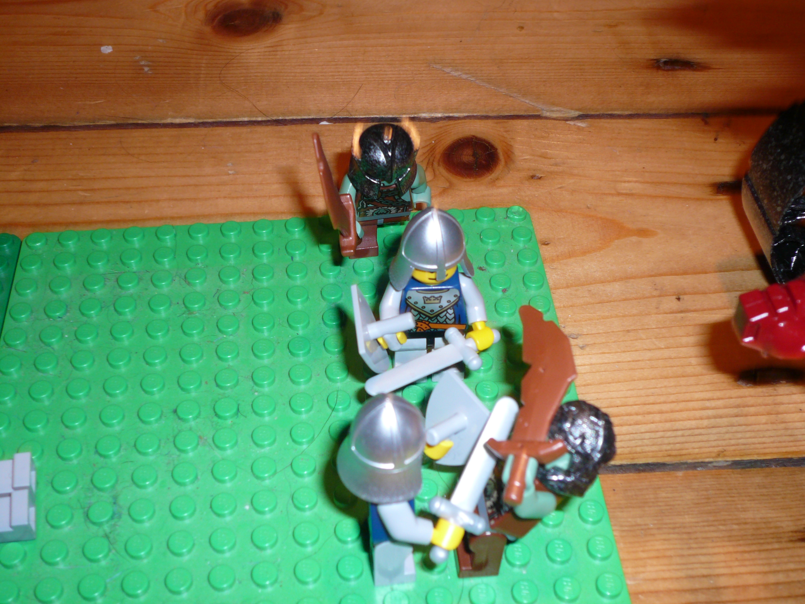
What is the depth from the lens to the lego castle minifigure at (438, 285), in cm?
22.1
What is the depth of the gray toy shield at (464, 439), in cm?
20.4
